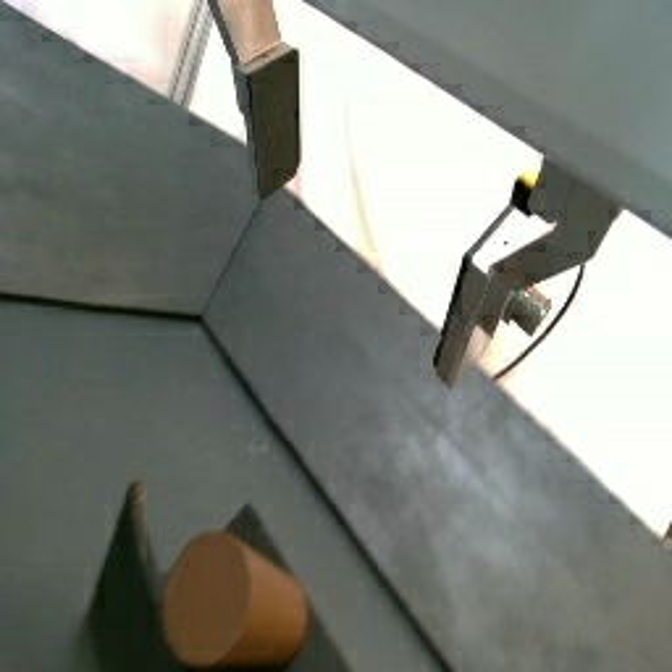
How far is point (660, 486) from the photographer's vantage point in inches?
17.52

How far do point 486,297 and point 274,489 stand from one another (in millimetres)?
311

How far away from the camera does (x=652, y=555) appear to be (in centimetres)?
35.9

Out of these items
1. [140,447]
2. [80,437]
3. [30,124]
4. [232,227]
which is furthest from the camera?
[232,227]

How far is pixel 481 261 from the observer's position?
10.9 centimetres

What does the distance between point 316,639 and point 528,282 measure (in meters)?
0.220

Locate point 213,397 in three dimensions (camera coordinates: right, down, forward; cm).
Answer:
(-12.1, 4.7, 43.5)

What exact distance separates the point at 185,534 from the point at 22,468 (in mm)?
109

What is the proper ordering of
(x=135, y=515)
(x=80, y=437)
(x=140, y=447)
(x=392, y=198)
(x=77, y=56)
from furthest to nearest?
(x=392, y=198) > (x=77, y=56) > (x=140, y=447) > (x=80, y=437) > (x=135, y=515)

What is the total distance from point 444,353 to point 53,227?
0.409 metres

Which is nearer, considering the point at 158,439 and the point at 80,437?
the point at 80,437

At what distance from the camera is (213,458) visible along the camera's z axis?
37.0 centimetres

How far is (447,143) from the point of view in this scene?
598 millimetres

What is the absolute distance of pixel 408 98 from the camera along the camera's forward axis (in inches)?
24.80

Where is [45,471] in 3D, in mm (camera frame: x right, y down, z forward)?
(-188, 66, 271)

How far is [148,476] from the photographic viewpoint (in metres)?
0.314

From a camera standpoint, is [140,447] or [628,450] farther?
[628,450]

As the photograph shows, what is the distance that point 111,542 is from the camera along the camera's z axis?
21.1cm

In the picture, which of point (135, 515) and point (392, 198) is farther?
point (392, 198)

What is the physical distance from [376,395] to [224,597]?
0.976ft

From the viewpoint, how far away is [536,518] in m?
0.380

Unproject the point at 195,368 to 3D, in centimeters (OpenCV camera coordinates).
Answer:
(-14.6, 2.5, 45.3)

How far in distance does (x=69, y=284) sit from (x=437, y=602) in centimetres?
41.1
